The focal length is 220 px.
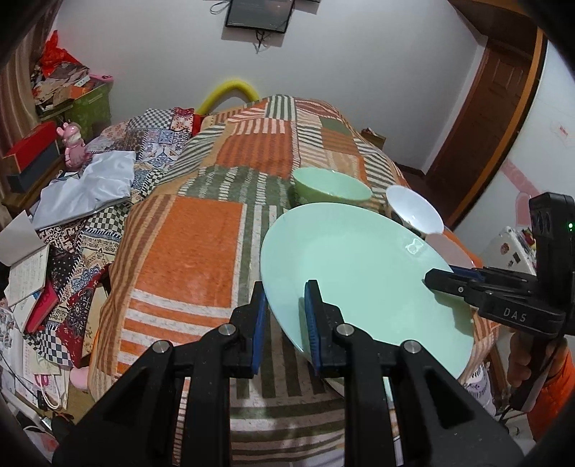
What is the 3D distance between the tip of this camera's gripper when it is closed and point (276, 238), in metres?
0.034

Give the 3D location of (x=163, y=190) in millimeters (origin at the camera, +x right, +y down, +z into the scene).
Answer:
(-222, -74, 344)

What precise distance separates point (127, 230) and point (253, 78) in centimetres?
146.0

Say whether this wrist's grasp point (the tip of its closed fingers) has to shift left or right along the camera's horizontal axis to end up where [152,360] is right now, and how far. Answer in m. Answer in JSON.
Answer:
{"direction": "left", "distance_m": 0.046}

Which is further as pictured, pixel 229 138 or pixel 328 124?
pixel 328 124

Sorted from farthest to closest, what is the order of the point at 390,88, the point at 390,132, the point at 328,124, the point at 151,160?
1. the point at 390,132
2. the point at 390,88
3. the point at 151,160
4. the point at 328,124

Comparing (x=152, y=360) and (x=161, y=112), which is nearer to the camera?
(x=152, y=360)

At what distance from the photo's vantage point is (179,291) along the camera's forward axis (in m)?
0.222

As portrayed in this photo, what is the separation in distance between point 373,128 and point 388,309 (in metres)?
1.998

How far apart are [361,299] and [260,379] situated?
126 millimetres

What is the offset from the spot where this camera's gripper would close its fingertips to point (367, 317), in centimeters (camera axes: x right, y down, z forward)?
(5.2, 2.1, -0.1)

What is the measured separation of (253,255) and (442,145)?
8.298 ft

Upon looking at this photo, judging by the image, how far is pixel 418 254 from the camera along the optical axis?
18.2cm

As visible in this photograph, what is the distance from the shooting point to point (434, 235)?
0.322m

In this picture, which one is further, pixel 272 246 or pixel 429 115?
pixel 429 115

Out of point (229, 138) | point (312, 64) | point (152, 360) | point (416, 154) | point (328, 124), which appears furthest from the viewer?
point (416, 154)

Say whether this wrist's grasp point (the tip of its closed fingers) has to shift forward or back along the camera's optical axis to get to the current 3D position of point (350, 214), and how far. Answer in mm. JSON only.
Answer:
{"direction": "forward", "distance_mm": 61}

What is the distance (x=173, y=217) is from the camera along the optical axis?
0.297 metres

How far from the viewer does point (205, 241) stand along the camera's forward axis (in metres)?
0.281

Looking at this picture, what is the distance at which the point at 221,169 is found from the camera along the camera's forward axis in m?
0.413

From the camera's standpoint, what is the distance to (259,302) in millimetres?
99

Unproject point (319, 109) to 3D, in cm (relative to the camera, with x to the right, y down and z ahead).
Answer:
(12.0, -46.9, 74.2)

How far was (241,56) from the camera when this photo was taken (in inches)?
44.09

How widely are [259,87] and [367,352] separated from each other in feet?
5.503

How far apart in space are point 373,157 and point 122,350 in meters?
0.732

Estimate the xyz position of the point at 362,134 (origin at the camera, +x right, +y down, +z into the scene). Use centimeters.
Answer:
(56.9, -74.8, 150.1)

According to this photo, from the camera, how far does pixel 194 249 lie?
0.268 m
